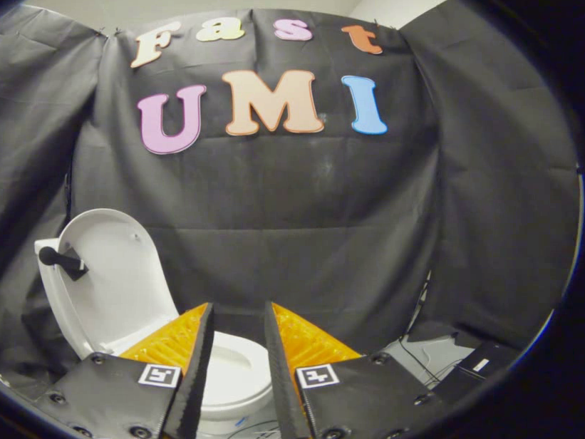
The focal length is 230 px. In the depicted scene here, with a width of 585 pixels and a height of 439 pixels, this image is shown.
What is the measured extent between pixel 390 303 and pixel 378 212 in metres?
0.415

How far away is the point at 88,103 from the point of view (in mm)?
600

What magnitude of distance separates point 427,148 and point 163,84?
1070 millimetres

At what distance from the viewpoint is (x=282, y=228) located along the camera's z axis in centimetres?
74.9

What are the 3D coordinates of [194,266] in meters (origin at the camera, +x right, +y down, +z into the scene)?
(-0.326, 0.186, 0.729)

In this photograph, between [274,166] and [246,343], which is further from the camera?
[274,166]

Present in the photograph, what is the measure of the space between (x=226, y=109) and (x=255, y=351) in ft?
2.716

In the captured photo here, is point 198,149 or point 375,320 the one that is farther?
point 375,320

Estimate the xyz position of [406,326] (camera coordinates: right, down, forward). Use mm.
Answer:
(529, 527, 841)

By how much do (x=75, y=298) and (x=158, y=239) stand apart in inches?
17.09

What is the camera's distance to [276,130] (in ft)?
2.271

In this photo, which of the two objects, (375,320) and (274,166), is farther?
(375,320)

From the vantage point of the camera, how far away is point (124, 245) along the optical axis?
483 mm

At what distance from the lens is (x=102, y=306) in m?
0.371

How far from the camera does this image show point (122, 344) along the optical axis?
0.371 metres

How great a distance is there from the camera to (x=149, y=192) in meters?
0.719

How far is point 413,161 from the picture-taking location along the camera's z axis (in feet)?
2.510

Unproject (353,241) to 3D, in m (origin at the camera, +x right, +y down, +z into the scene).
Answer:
(0.211, 0.087, 0.775)

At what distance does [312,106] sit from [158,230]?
0.718m

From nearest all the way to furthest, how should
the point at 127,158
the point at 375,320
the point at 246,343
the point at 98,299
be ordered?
1. the point at 98,299
2. the point at 246,343
3. the point at 127,158
4. the point at 375,320

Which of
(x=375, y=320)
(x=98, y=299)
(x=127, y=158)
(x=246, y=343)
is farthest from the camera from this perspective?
(x=375, y=320)

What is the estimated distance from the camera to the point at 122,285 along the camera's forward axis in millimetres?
454

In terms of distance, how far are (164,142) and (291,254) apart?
0.641 meters
